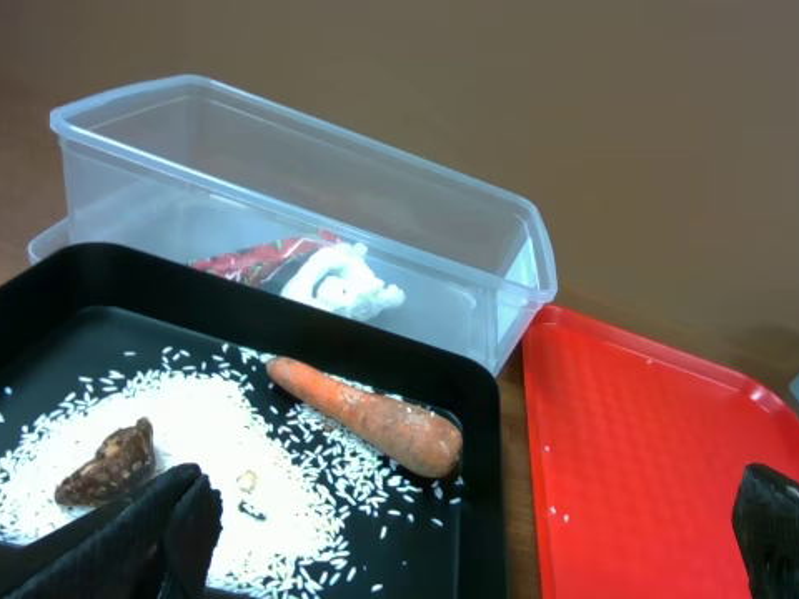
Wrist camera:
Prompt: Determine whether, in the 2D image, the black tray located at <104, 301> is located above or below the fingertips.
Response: above

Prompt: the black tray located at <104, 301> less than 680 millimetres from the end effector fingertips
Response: yep

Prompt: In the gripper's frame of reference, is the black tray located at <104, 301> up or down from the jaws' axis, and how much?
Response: 74 millimetres down

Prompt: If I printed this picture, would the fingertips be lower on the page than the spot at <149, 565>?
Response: nope

